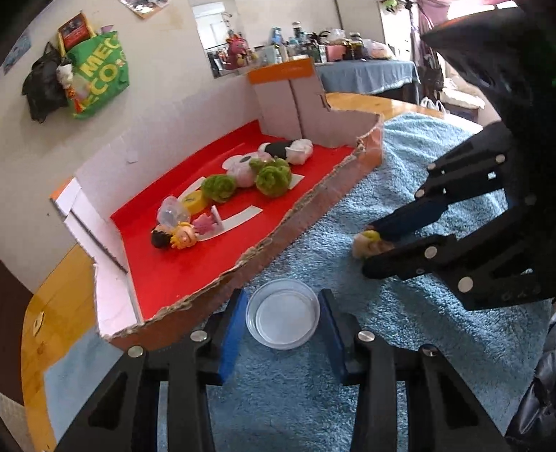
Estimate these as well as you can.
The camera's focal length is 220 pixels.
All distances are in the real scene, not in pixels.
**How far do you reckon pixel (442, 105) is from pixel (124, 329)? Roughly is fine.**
roughly 88 inches

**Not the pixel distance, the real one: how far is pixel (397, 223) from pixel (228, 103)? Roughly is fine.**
roughly 11 inches

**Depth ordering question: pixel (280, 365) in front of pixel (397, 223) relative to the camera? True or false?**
true

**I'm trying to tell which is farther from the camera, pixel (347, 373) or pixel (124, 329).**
pixel (124, 329)

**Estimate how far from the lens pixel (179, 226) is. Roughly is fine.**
roughly 7 inches

